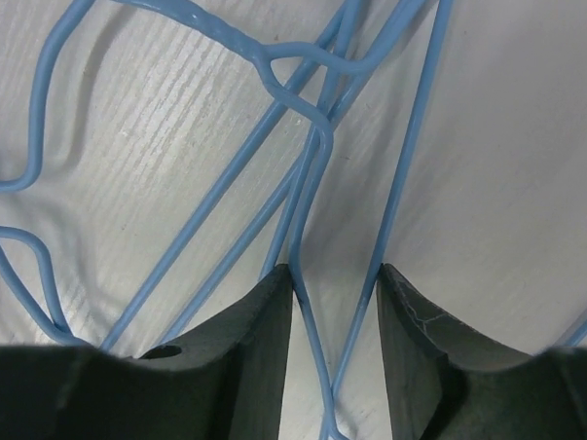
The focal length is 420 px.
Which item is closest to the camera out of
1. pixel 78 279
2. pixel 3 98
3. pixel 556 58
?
pixel 556 58

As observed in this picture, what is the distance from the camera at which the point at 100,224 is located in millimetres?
156

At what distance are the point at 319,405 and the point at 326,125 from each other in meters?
0.118

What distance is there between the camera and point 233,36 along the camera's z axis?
128 mm

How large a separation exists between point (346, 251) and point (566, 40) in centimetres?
9.6

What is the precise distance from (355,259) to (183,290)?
0.215 ft

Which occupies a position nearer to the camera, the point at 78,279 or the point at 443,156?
the point at 443,156

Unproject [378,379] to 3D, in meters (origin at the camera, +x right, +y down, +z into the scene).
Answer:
(0.035, 0.066, 0.170)

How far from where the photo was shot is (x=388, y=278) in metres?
0.122

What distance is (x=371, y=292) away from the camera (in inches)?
6.11

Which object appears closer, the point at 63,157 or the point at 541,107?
the point at 541,107

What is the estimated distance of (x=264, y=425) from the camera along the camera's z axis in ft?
0.299

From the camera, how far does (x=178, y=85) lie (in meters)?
0.136

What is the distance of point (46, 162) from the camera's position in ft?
0.490

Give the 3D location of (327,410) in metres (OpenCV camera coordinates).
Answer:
(0.015, 0.080, 0.176)

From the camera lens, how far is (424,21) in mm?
122

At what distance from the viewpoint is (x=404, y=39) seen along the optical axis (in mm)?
124

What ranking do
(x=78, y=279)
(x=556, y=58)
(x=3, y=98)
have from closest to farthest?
(x=556, y=58), (x=3, y=98), (x=78, y=279)

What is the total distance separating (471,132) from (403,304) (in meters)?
0.066

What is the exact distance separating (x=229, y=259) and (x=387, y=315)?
0.066 meters

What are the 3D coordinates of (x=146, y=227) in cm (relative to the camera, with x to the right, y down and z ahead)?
(-5.1, 0.3, 15.4)

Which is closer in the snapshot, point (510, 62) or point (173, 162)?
point (510, 62)

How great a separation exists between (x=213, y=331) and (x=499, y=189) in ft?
0.343
